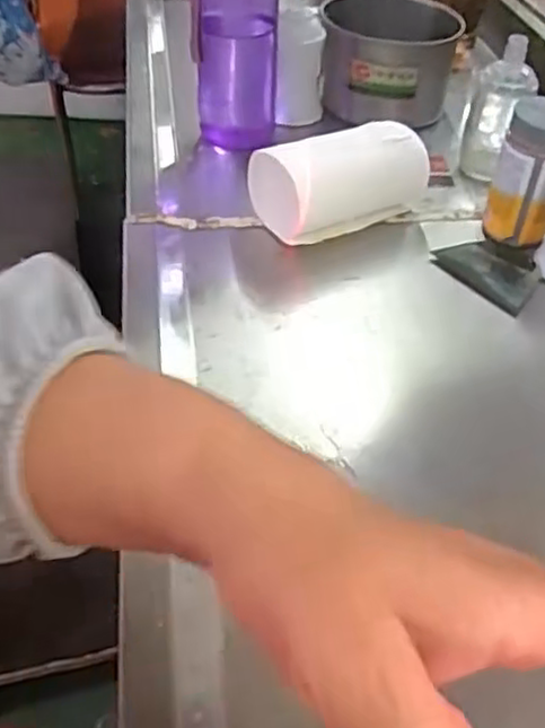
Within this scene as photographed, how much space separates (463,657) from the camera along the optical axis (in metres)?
0.19

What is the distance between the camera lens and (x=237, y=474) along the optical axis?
217mm

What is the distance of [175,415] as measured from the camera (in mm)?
236

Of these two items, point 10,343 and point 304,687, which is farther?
point 10,343

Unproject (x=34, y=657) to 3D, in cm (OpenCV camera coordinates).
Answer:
(-28.1, 34.6, 97.1)

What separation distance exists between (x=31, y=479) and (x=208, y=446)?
6.3 centimetres

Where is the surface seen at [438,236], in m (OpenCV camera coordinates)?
(0.142, -0.109, 0.645)

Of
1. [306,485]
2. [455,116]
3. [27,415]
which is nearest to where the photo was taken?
[306,485]

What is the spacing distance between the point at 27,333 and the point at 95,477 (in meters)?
0.06

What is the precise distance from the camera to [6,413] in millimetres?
248

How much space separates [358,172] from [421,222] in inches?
3.11

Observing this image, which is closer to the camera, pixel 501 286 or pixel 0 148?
pixel 501 286

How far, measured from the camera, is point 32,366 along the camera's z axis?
25.1 cm

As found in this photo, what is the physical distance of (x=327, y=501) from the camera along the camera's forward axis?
210 millimetres

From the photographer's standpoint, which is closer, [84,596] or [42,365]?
[42,365]

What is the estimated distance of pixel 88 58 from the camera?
1523mm

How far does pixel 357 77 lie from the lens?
0.72 meters

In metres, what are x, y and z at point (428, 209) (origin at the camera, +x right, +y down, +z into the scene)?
(0.132, -0.131, 0.636)

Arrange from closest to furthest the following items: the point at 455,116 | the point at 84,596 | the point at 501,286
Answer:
the point at 501,286
the point at 455,116
the point at 84,596

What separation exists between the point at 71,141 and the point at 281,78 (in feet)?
5.03

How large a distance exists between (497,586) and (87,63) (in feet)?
5.06

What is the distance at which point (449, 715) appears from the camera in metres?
0.19

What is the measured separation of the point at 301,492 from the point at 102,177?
1975mm
